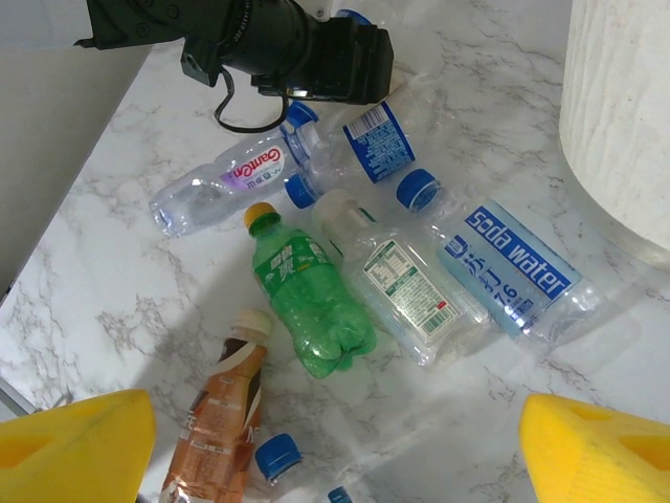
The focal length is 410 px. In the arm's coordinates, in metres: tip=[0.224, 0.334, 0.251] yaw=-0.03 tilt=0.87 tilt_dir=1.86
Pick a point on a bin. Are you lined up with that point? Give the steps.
Bin: at (618, 105)
Spot straight below the gripper: (451, 419)
Gap right in the picture ≈ 0.104 m
Gap up in the picture ≈ 0.134 m
Picture right, in the arm's axes = (cos(yaw), sin(yaw)) = (cos(-0.03), sin(-0.03)) = (1.000, -0.030)
Picture up, in the arm's axes = (-sin(yaw), cos(yaw)) = (0.030, 1.000)
Move = gap right × picture right + gap up × picture up = 0.104 × (1.000, -0.030) + 0.134 × (0.030, 1.000) = (0.108, 0.131) m
Goal = tip + move = (0.224, 0.334) + (0.108, 0.131) = (0.332, 0.465) m
Length of the move = √(0.108² + 0.131²) = 0.170 m
Lined up (within 0.02 m)? 0.170 ≥ 0.02, so no
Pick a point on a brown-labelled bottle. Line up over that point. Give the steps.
Brown-labelled bottle: at (216, 414)
Spot straight below the gripper: (451, 419)
Gap right in the picture ≈ -0.164 m
Gap up in the picture ≈ 0.002 m
Picture right, in the arm's axes = (cos(yaw), sin(yaw)) = (cos(-0.03), sin(-0.03)) = (1.000, -0.030)
Picture up, in the arm's axes = (-sin(yaw), cos(yaw)) = (0.030, 1.000)
Move = gap right × picture right + gap up × picture up = -0.164 × (1.000, -0.030) + 0.002 × (0.030, 1.000) = (-0.164, 0.007) m
Goal = tip + move = (0.224, 0.334) + (-0.164, 0.007) = (0.060, 0.341) m
Length of the move = √((-0.164)² + 0.007²) = 0.164 m
Lined up to begin with (within 0.02 m)? 0.164 ≥ 0.02, so no
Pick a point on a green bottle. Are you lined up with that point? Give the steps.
Green bottle: at (310, 305)
Spot straight below the gripper: (451, 419)
Gap right in the picture ≈ -0.087 m
Gap up in the picture ≈ 0.077 m
Picture right, in the arm's axes = (cos(yaw), sin(yaw)) = (cos(-0.03), sin(-0.03)) = (1.000, -0.030)
Picture up, in the arm's axes = (-sin(yaw), cos(yaw)) = (0.030, 1.000)
Move = gap right × picture right + gap up × picture up = -0.087 × (1.000, -0.030) + 0.077 × (0.030, 1.000) = (-0.085, 0.080) m
Goal = tip + move = (0.224, 0.334) + (-0.085, 0.080) = (0.139, 0.414) m
Length of the move = √((-0.085)² + 0.080²) = 0.117 m
Lined up (within 0.02 m)? 0.117 ≥ 0.02, so no
